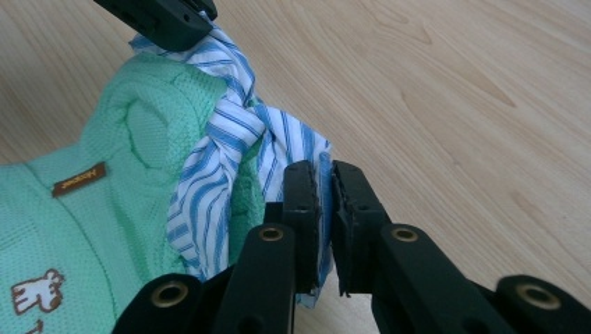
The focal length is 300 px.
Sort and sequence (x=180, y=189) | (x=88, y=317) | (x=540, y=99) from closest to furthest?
(x=180, y=189) < (x=88, y=317) < (x=540, y=99)

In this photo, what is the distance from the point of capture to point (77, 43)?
22.3 cm

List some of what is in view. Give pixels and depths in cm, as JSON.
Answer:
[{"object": "small brown label", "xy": [80, 180], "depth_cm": 17.7}]

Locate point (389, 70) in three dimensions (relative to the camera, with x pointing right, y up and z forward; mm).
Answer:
(66, 67, 211)

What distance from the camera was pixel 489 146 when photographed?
0.188 metres

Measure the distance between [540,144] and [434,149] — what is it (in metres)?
0.068

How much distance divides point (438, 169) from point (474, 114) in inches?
1.94

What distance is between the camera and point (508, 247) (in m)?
0.165

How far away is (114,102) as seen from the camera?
0.145m

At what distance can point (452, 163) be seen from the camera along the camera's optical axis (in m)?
0.184

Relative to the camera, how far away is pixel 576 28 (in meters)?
0.225

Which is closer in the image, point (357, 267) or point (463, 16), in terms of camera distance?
point (357, 267)

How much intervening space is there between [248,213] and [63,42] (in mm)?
223

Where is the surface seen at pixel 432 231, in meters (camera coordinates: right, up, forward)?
(0.077, -0.036, 0.168)

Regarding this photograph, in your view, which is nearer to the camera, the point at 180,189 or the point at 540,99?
the point at 180,189

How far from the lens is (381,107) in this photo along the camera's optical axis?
19.9 centimetres

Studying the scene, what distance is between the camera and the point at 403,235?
0.071m

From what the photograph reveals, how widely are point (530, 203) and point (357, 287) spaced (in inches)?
6.10
